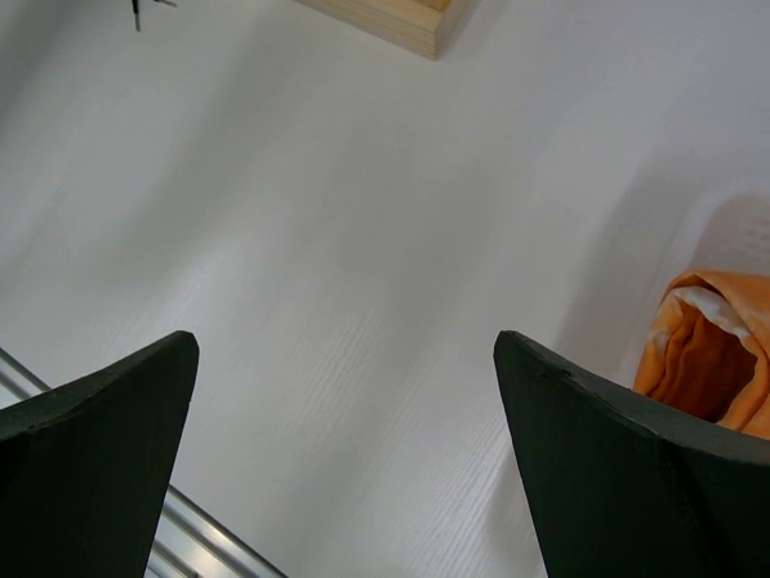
the white basket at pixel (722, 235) side-to-side offset from the fingertips = right 9 inches
axial distance tip to the white basket = 6 inches
